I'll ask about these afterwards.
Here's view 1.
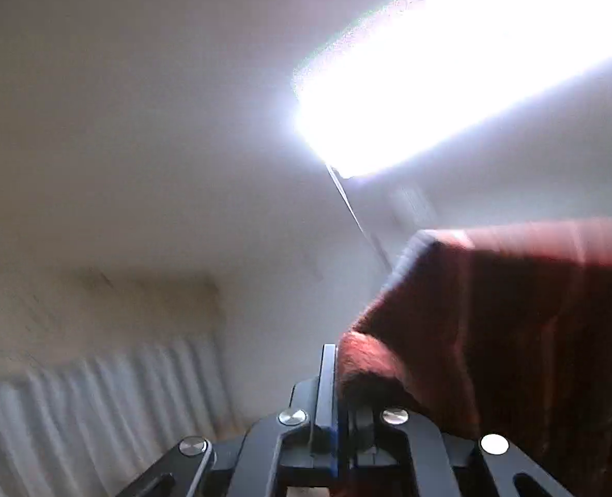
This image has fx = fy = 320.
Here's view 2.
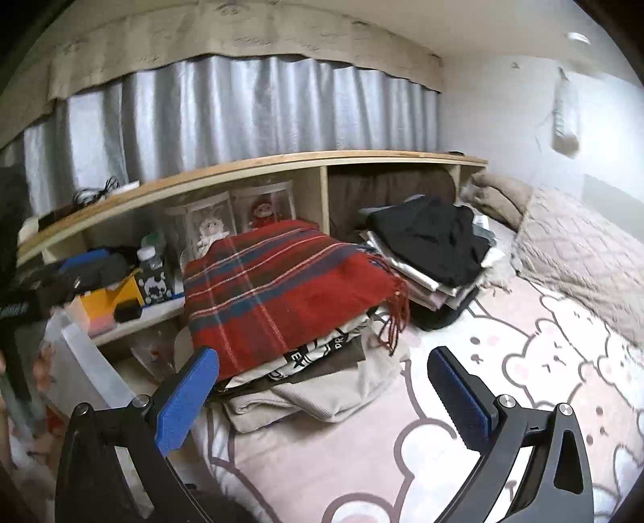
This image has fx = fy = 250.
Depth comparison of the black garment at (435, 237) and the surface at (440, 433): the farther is the black garment at (435, 237).
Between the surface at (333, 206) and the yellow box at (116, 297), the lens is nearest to the yellow box at (116, 297).
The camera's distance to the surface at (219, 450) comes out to 26.2 cm.
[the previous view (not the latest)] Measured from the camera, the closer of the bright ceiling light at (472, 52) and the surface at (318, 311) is the bright ceiling light at (472, 52).
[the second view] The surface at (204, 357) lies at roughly 9.6 cm from the camera.
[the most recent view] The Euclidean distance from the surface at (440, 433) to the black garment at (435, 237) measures 40.8 cm.
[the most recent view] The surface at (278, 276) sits 31.8 cm from the camera.
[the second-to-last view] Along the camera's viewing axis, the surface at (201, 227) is 76.3 cm out.
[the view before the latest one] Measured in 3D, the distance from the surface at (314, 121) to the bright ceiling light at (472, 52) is 23.3 cm.
